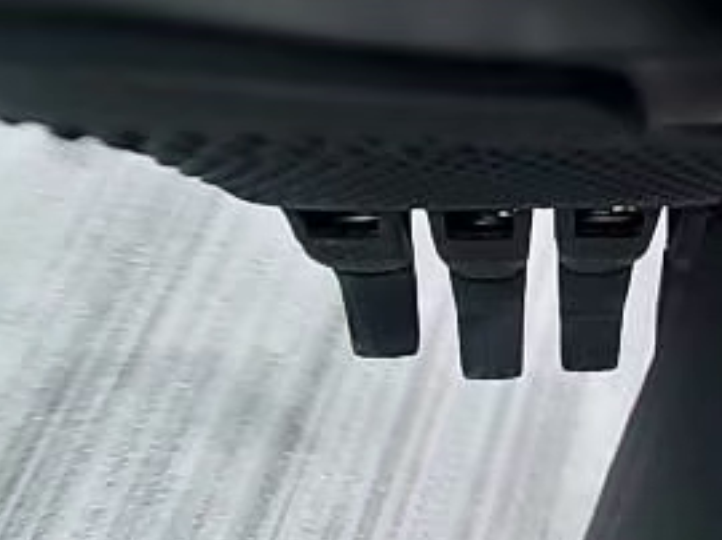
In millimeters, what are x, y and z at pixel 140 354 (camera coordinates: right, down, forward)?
(-138, 56, 583)

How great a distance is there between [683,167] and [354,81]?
0.027 m

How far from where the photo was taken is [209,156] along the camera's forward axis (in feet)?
0.260

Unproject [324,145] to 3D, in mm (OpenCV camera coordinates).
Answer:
(-3, -11, 73)

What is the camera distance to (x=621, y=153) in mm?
62

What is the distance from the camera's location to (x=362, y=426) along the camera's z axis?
561mm

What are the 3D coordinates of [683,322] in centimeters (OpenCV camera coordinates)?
(2.5, 0.4, 6.1)

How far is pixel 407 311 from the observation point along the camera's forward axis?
0.220 meters

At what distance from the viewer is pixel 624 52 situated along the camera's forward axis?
0.165ft

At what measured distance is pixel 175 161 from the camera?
0.087 m

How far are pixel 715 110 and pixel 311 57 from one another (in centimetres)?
2.9

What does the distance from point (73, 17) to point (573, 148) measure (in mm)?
40

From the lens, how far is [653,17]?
0.159ft

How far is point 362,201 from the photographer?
0.086 m

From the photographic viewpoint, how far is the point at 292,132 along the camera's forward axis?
7.1 cm
